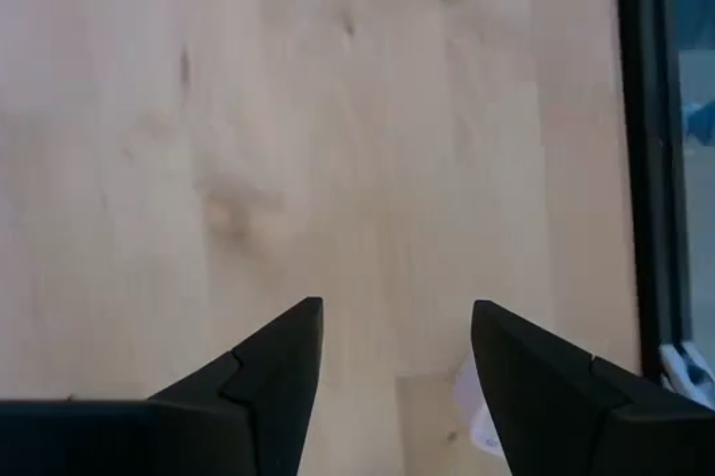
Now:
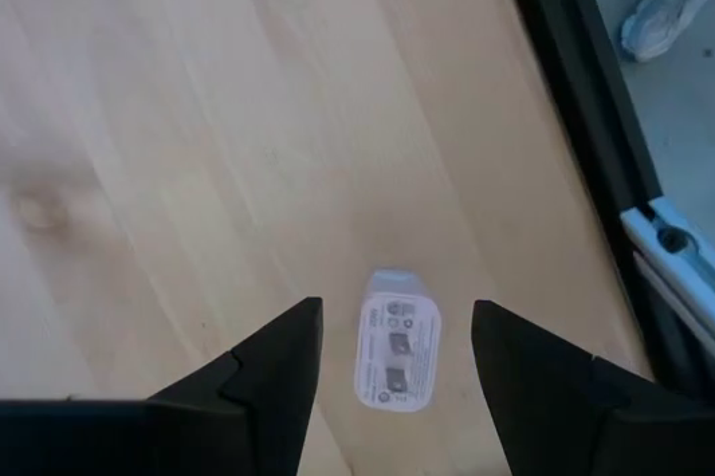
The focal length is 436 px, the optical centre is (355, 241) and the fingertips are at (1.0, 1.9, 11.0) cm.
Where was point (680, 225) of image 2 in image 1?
[704, 368]
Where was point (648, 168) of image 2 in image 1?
[688, 318]
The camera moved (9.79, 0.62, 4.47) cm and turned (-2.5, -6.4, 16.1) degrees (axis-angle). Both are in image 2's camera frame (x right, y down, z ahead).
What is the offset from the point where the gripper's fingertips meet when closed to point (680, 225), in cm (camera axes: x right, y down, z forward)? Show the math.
Match in image 1: (704, 368)
Lens distortion: small
With the camera's turn undone = (704, 368) rotated by (2.5, 6.4, -16.1) degrees = (811, 242)
Disparity in x = 811 - 680 = 131 px
Pixels from centre = 811 - 355 = 456 px
Depth = (focal length * move right - pixels from centre * move ahead) / disparity = (436 * 9.79 - 456 * 4.47) / 131 = (4268.44 - 2038.32) / 131 = 2230.12 / 131 = 17.0 cm
Right of the camera ~ 12.9 cm
Down from the camera ~ -0.6 cm
From the fingertips = (right, down, depth) - fingertips = (12.9, -0.6, 17.0) - (1.0, 1.9, 11.0) = (11.9, -2.5, 6.0) cm
Between the fingers? no
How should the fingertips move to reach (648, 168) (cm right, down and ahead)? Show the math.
Match in image 1: (688, 318)
Lens distortion: small
With the camera's turn undone = (688, 318) rotated by (2.5, 6.4, -16.1) degrees = (778, 194)
Disparity in x = 778 - 648 = 130 px
Pixels from centre = 778 - 355 = 423 px
Depth = (focal length * move right - pixels from centre * move ahead) / disparity = (436 * 9.79 - 423 * 4.47) / 130 = (4268.44 - 1890.81) / 130 = 2377.63 / 130 = 18.3 cm
Right of the camera ~ 12.5 cm
Down from the camera ~ -3.1 cm
From the fingertips = (right, down, depth) - fingertips = (12.5, -3.1, 18.3) - (1.0, 1.9, 11.0) = (11.5, -5.0, 7.3) cm
Between the fingers? no
